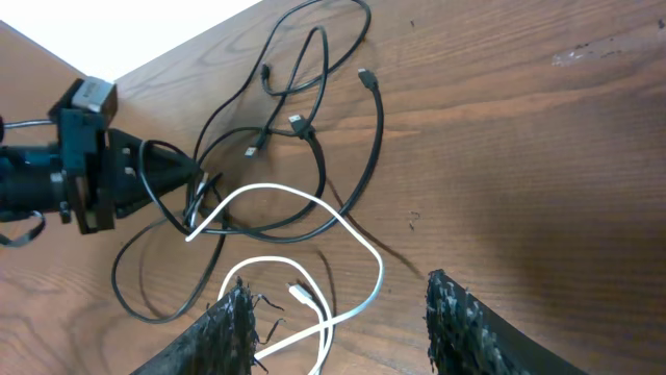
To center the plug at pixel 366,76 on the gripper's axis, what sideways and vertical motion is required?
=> right: 3.5 cm, up: 3.0 cm
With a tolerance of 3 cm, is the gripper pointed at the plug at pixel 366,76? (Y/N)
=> N
